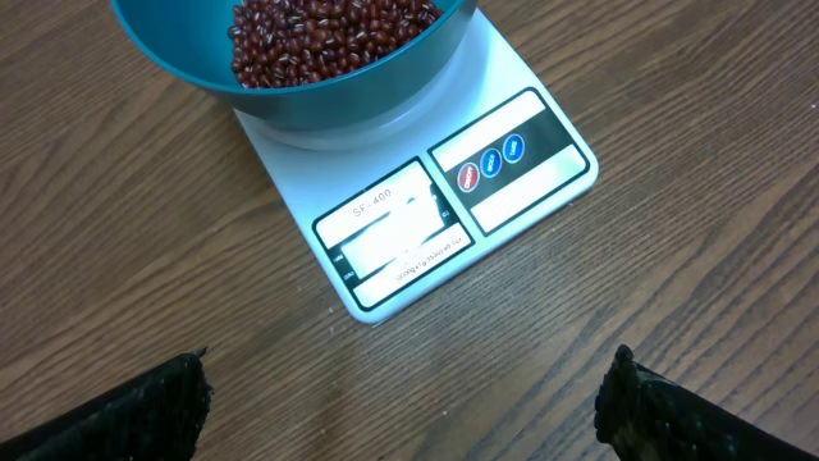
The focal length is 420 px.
approach-axis distance from the fingertips to the scale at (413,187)	5.4 inches
gripper advance to level with the bright-blue bowl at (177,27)	5.9 inches
lateral and vertical end effector move to the bright-blue bowl	left: 4.4 inches and up: 2.9 inches
